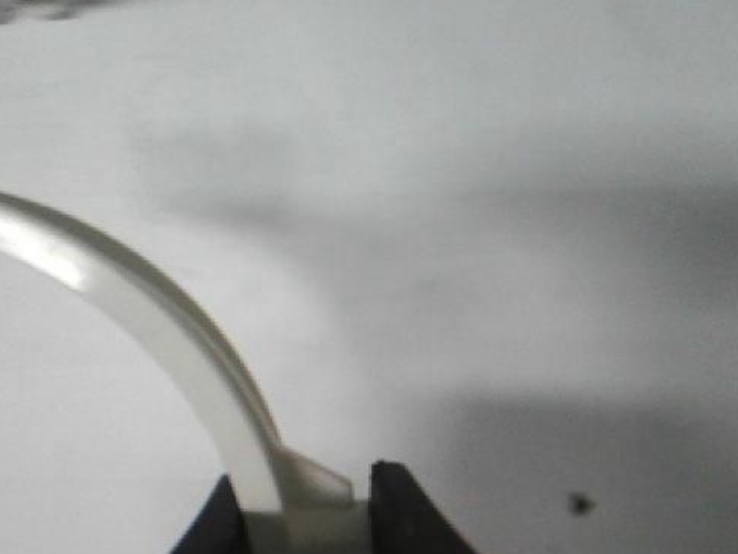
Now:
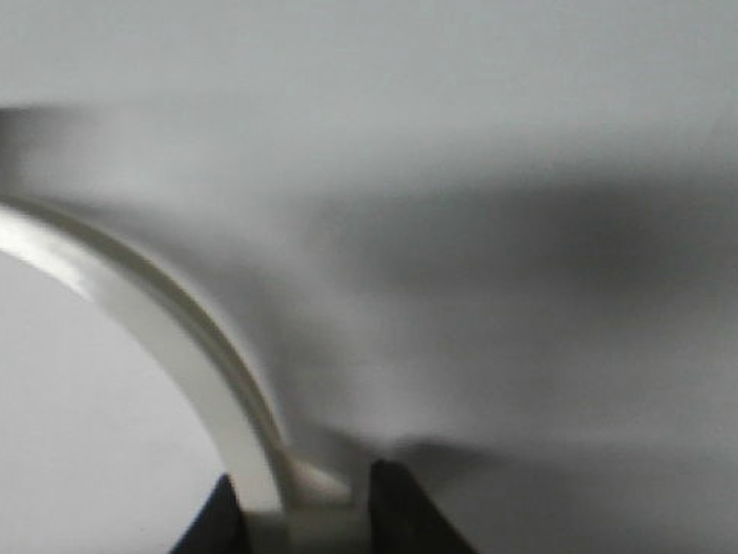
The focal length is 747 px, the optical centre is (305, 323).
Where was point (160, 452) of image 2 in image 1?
out of view
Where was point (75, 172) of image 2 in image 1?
out of view
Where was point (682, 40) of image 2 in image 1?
out of view
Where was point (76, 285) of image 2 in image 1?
moved
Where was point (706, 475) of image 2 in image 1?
out of view
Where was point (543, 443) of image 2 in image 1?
out of view
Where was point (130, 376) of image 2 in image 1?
out of view
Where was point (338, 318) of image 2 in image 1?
out of view
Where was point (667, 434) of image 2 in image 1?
out of view
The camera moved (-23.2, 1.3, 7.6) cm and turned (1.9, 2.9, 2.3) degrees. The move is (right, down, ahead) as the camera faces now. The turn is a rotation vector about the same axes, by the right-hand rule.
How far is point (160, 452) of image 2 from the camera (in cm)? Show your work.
Match in image 1: out of view, so can't triangulate
Estimated depth ≈ 14.1 cm
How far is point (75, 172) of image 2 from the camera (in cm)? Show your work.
Match in image 1: out of view, so can't triangulate
Estimated depth ≈ 13.9 cm
